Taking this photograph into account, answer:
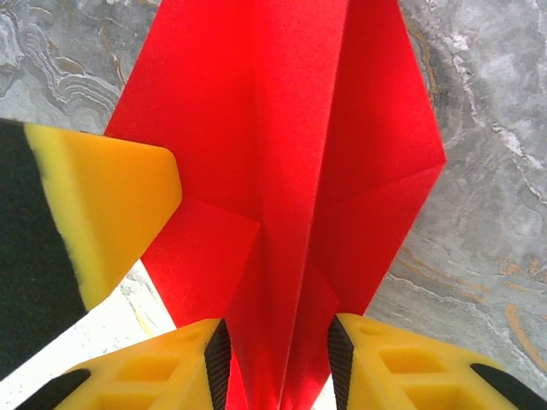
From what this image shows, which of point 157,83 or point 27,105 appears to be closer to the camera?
point 157,83

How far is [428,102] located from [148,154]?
7.9 centimetres

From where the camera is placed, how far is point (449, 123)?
101 mm

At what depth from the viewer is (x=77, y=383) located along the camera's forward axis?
0.199ft

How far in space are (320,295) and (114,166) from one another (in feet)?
0.223

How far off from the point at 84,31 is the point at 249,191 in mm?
109

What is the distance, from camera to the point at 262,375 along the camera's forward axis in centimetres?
10.6

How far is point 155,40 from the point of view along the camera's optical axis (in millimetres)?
94

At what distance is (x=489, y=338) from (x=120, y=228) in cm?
10.7

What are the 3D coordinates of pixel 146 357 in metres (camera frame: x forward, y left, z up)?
(0.071, 0.027, -0.033)

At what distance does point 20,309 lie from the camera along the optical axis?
0.179ft

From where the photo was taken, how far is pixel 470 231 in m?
0.100

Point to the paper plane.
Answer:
(283, 154)

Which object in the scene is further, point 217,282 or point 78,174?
point 217,282

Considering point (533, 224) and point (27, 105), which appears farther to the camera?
point (27, 105)

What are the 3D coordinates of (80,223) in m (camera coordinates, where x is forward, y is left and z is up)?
(0.059, 0.035, -0.003)

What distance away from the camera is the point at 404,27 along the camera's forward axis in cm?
9.5

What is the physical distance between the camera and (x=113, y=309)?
14.1 centimetres
